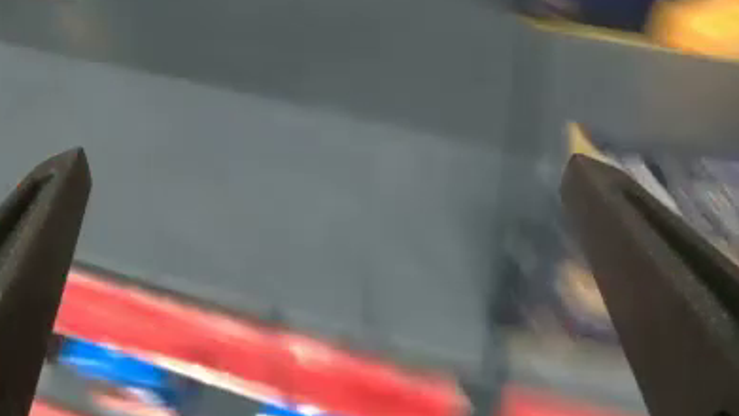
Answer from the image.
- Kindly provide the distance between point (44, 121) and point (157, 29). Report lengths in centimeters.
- approximately 9.9 cm
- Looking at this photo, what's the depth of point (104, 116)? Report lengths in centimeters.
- approximately 35.5 cm
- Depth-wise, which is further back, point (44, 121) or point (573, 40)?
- point (573, 40)
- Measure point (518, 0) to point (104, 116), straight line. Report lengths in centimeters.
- approximately 28.7 cm
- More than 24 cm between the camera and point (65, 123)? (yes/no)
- yes
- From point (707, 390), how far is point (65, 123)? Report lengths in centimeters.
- approximately 35.3 cm
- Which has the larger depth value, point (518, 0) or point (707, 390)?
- point (518, 0)
